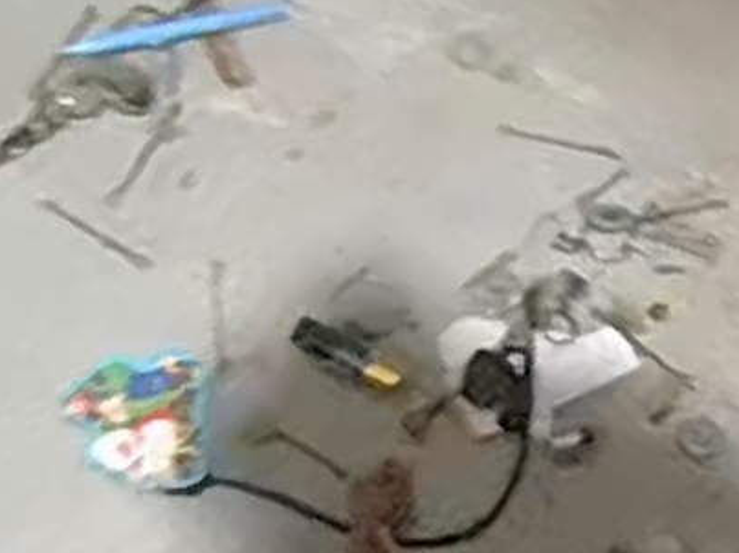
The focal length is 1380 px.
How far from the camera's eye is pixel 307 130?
0.630m

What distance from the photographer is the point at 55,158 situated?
23.79 inches

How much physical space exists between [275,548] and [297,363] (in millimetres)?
78

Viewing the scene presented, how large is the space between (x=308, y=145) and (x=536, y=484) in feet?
0.600

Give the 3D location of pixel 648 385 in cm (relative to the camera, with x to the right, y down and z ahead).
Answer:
(11.6, 4.5, 58.4)

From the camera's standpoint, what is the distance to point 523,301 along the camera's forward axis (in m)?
0.603

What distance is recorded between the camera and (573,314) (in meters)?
0.602

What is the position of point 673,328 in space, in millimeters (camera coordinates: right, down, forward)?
(131, 22, 602)

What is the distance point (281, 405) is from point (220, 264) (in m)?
0.069

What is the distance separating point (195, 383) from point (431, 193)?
0.143m

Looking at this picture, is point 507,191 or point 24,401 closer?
point 24,401

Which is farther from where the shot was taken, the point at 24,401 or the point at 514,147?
the point at 514,147

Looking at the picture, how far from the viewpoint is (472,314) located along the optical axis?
0.599 meters

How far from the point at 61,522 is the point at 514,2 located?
327 millimetres

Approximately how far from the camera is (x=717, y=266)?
2.027ft

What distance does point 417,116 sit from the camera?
2.102 feet

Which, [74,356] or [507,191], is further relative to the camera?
[507,191]

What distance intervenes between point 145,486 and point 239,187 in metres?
0.145

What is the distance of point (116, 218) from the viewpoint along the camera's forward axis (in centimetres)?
59.6

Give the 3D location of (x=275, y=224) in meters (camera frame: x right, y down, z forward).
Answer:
(-0.041, -0.023, 0.605)

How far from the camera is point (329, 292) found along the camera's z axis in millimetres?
592
